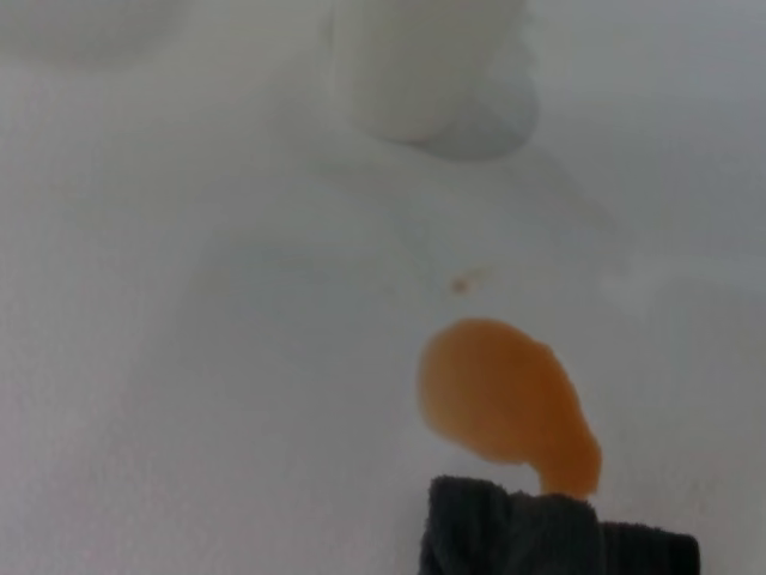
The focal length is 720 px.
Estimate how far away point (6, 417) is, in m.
0.199
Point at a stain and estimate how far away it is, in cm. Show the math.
Location: (496, 392)
Opposite edges: (423, 351), (600, 449)
Size in pixels = √((600 - 423)² + (449 - 351)²) = 202 px
Real size ≈ 6.5 cm
Depth = focal length · real size / size in pixels = 720 · 6.5 / 202 = 23.2 cm
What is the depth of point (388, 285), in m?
0.246
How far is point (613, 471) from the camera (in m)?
0.232
